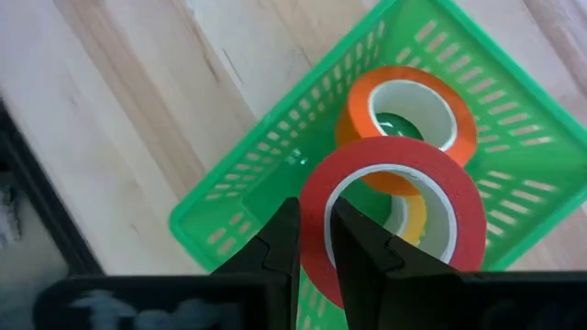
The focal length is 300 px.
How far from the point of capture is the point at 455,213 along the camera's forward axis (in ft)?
0.325

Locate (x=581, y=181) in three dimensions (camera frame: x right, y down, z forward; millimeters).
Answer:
(126, 8, 129)

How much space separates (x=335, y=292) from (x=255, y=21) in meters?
0.160

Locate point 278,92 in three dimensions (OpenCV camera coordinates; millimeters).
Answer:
(-8, -45, 188)

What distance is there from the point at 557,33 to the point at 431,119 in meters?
0.104

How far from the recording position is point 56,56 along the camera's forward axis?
19.3 centimetres

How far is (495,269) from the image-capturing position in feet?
0.434

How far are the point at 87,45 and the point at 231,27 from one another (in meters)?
0.095

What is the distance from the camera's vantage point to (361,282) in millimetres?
73

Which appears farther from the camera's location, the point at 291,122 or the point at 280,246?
the point at 291,122

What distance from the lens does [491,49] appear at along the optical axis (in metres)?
0.121

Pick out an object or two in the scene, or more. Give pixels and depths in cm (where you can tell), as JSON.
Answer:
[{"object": "yellow roll", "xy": [415, 220]}, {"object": "orange roll", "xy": [409, 115], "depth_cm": 16.0}, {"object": "red tape roll", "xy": [394, 211]}]

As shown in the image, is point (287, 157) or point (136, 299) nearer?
point (136, 299)

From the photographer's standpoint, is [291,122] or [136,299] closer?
[136,299]

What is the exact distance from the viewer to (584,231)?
185 millimetres

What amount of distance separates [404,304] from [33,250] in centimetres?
25.1

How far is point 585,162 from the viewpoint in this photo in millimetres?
127

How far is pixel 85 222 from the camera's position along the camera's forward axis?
20.2 centimetres
